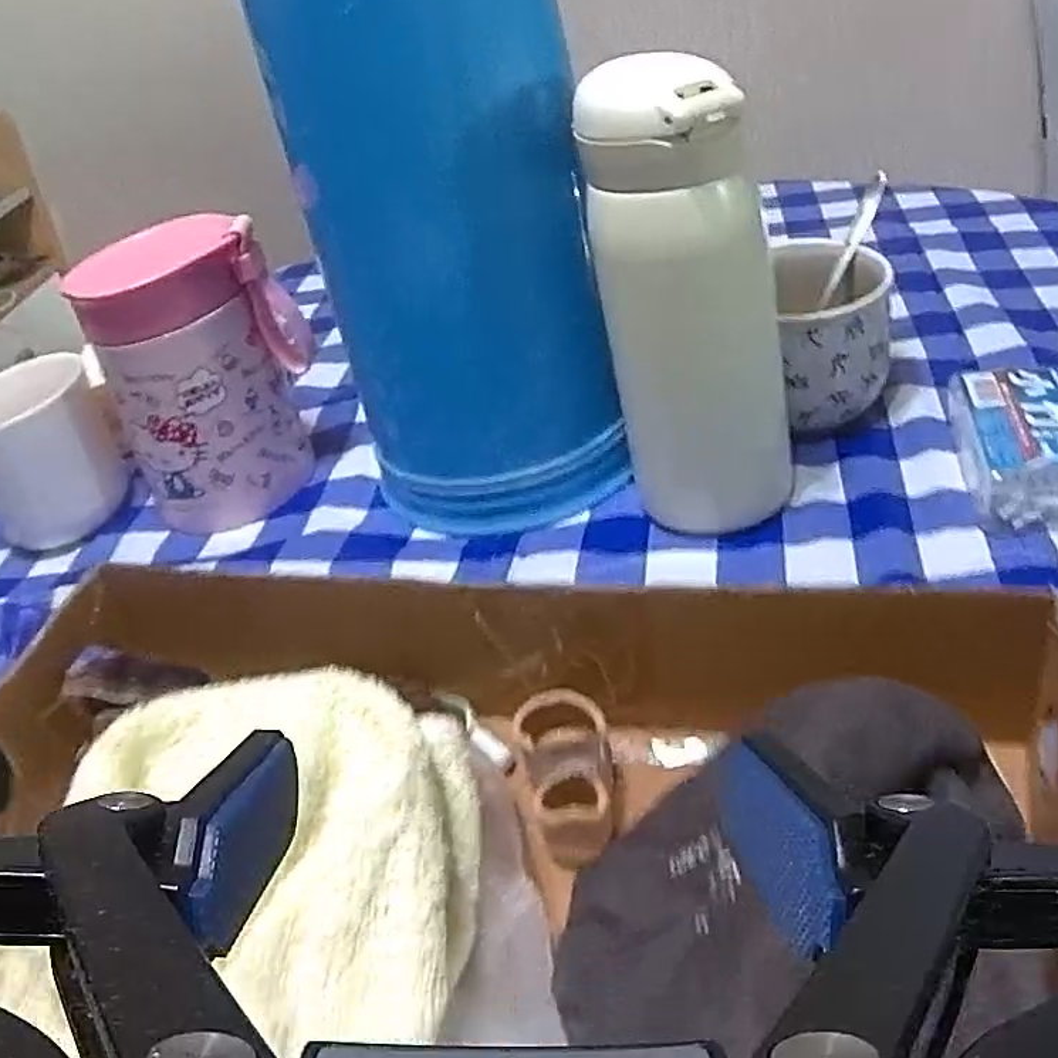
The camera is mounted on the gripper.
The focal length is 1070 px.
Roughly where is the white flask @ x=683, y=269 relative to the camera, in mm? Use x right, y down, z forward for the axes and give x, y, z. 61, -82, 368
